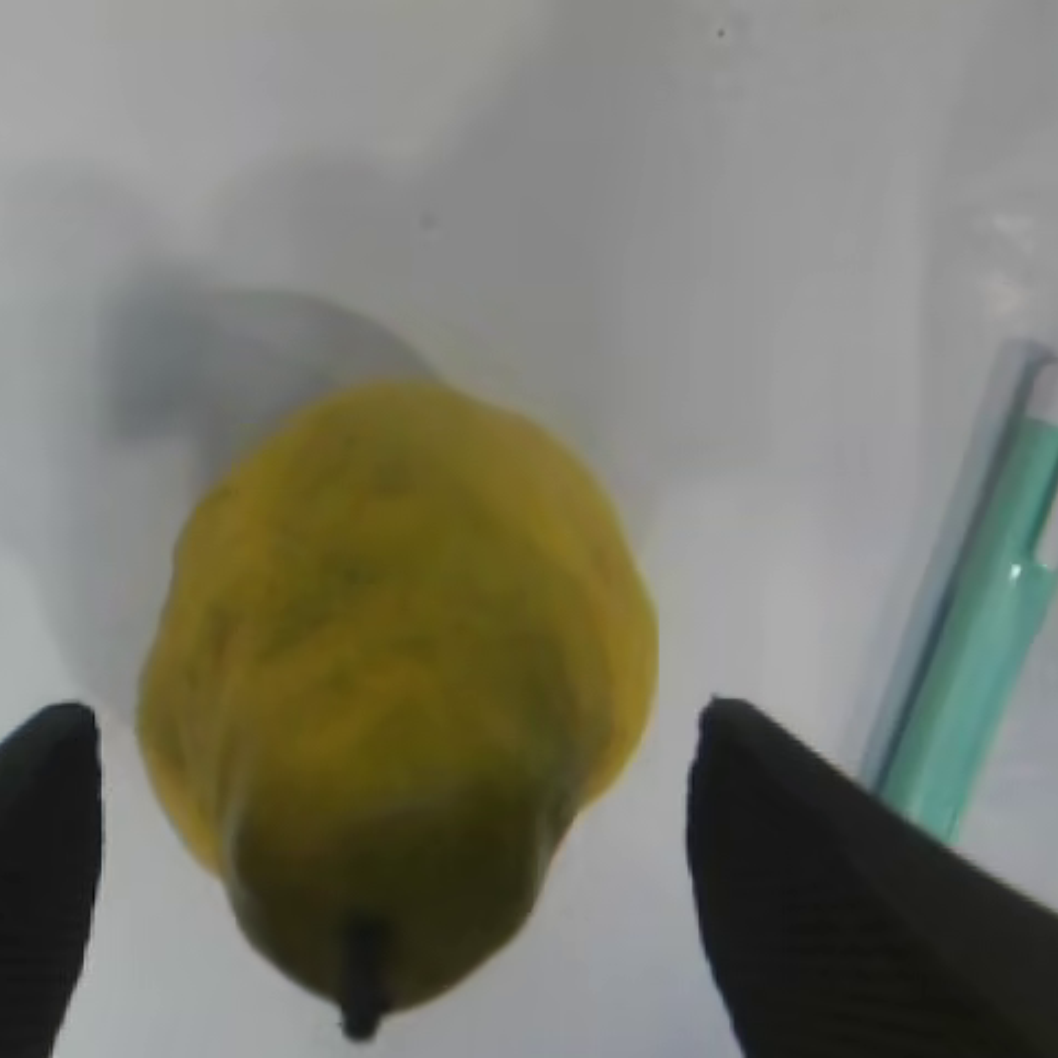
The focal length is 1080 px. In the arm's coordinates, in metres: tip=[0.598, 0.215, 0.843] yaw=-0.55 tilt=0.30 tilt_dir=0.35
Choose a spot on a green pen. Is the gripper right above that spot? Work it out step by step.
Green pen: at (1021, 541)
Going straight down, the gripper lands at: (401, 813)
Offset right in the image ≈ 0.127 m
Offset up in the image ≈ 0.017 m
Image right, in the arm's axes = (cos(yaw), sin(yaw)) = (cos(-0.55), sin(-0.55)) = (0.853, -0.523)
Image up, in the arm's axes = (-sin(yaw), cos(yaw)) = (0.523, 0.853)
Move = offset right × image right + offset up × image up = 0.127 × (0.853, -0.523) + 0.017 × (0.523, 0.853) = (0.117, -0.052) m
Target = tip + move = (0.598, 0.215) + (0.117, -0.052) = (0.715, 0.163) m
Distance to move = √(0.117² + (-0.052)²) = 0.128 m
Lined up (within 0.02 m)? 0.128 ≥ 0.02, so no
